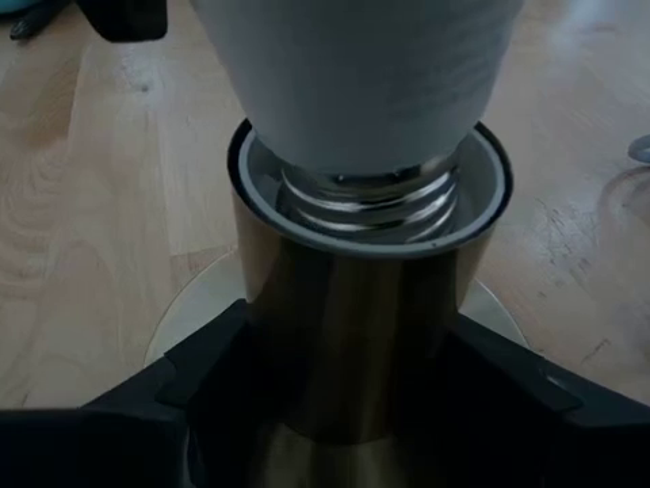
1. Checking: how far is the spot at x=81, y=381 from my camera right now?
Around 11.8 centimetres
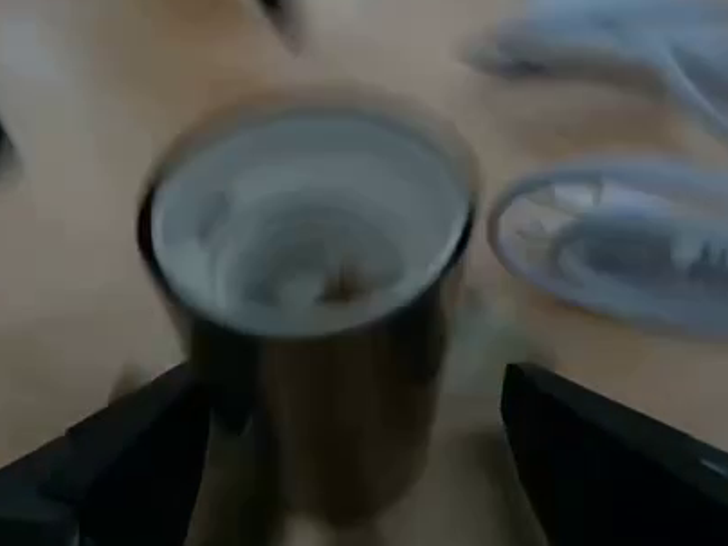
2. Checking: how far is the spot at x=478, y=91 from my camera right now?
Around 22.7 centimetres
